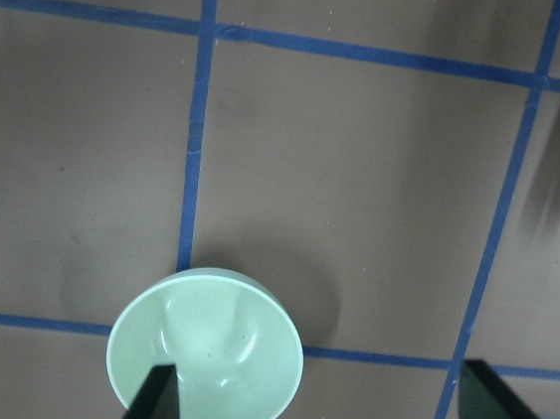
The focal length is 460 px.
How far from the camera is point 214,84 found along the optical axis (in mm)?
294

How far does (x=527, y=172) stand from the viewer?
318 mm

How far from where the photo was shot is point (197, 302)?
33.7 centimetres

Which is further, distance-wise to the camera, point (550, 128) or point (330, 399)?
point (330, 399)

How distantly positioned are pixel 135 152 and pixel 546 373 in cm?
35.7

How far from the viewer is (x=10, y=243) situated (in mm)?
322

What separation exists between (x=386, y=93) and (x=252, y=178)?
104 millimetres

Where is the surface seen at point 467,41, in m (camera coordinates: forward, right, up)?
(0.291, 0.119, 0.107)

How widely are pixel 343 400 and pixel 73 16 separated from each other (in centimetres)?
33.5

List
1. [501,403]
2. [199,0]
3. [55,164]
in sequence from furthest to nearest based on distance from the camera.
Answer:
[55,164] > [199,0] > [501,403]

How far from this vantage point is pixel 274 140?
1.004ft

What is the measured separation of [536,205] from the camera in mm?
325

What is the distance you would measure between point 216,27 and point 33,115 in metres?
0.131

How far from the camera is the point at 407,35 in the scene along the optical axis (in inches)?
11.36

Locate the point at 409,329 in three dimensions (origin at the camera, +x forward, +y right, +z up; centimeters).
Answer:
(35.2, 9.8, -9.1)

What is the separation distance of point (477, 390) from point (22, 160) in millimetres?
297

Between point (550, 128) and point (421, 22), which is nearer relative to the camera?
point (421, 22)

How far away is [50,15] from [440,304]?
32.8cm

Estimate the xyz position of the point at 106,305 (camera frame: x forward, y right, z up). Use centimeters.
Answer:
(33.9, -12.6, -7.0)

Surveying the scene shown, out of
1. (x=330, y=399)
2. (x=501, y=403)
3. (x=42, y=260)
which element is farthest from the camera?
(x=330, y=399)

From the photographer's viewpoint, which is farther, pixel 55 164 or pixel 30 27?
pixel 55 164

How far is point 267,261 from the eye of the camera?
33.2 cm

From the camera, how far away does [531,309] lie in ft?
1.150
